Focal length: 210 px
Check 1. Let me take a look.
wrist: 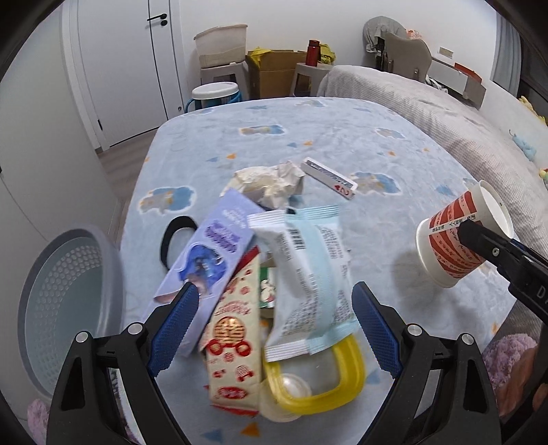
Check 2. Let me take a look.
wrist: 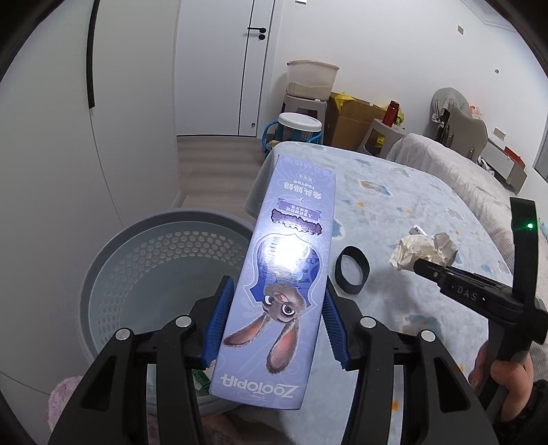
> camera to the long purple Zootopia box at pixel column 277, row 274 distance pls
10.4 centimeters
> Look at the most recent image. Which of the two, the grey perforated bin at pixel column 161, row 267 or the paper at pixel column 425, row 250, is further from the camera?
The grey perforated bin
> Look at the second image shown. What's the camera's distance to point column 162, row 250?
30.5 centimeters
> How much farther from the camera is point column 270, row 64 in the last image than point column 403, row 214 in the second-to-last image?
103.5 centimeters
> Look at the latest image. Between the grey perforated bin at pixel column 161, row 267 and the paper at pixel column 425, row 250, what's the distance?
39.0 centimeters
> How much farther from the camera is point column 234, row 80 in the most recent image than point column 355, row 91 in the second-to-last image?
68.3 centimeters
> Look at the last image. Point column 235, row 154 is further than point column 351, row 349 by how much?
144.0 centimeters
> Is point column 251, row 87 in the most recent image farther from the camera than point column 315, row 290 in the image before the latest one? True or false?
True
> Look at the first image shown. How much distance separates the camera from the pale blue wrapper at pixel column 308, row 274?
12.7 centimeters
